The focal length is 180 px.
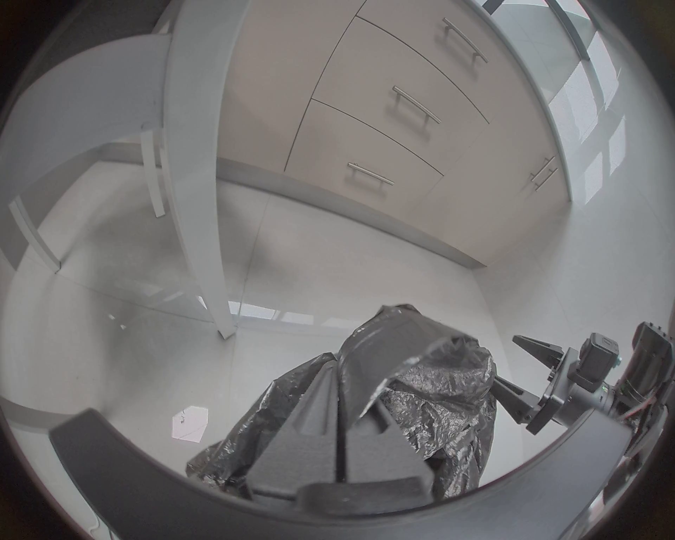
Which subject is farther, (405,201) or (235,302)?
(405,201)

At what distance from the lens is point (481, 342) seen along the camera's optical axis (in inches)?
27.34

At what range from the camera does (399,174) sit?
0.500m

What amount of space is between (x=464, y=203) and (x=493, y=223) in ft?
0.784

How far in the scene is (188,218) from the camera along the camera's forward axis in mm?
88

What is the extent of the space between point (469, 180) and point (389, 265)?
423 mm

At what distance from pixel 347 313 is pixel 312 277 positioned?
0.427 ft

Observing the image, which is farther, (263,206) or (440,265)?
(440,265)

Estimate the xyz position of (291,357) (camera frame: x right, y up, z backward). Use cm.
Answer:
(-9.3, -17.3, -34.2)

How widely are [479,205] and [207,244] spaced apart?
0.842 meters

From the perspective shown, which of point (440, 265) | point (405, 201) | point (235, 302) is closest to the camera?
point (235, 302)

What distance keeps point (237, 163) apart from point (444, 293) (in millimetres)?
949

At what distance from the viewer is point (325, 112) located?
0.351 meters

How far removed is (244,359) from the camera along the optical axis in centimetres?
29.8

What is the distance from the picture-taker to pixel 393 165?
1.558 ft

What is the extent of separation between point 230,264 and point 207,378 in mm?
249

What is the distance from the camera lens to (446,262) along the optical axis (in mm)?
933

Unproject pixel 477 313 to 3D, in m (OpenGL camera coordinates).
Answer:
(0.739, -0.223, -0.803)

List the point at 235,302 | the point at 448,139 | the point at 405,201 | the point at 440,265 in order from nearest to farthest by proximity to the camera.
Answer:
the point at 235,302, the point at 448,139, the point at 405,201, the point at 440,265

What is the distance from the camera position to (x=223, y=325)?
0.246 metres

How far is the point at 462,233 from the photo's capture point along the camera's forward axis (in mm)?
720

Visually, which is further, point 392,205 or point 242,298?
point 392,205

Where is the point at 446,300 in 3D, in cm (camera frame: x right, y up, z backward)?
(47.3, -12.6, -71.5)
